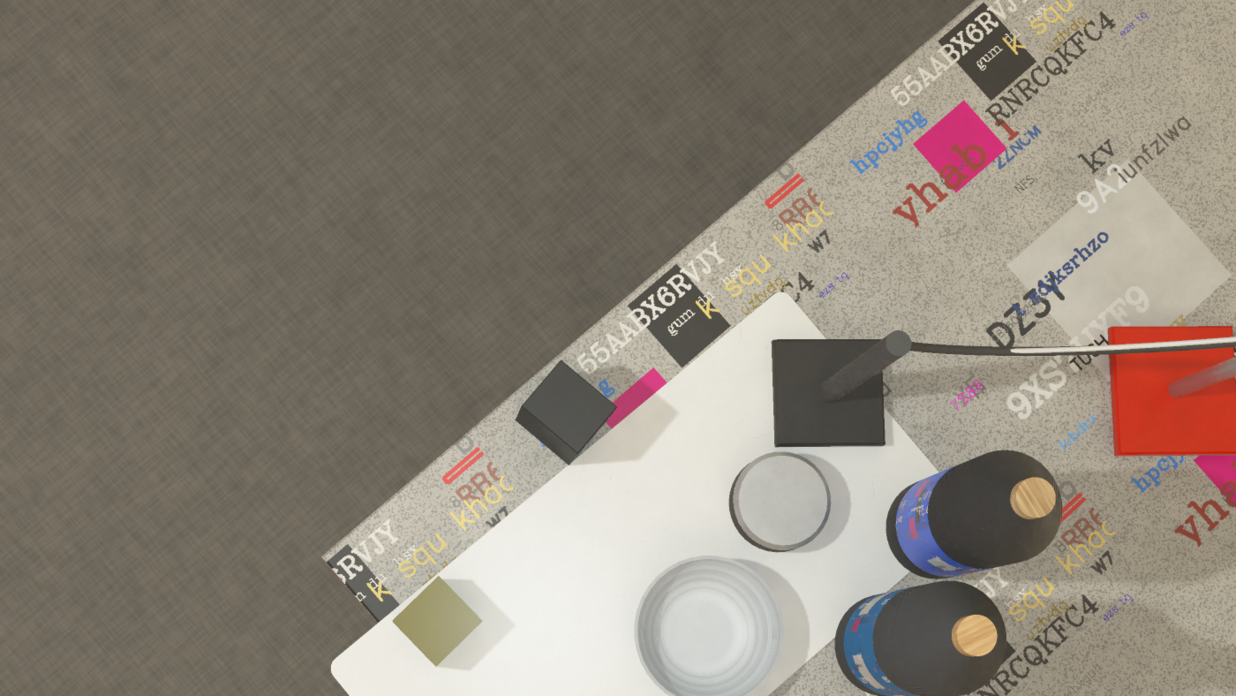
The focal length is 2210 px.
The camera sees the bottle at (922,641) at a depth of 1.66m.
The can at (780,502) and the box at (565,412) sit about 0.21m from each other.
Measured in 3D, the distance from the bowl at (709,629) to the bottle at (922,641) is 0.29m.
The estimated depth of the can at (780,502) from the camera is 1.89m.
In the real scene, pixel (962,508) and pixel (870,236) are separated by 0.36m, point to point.
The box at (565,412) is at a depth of 1.82m.
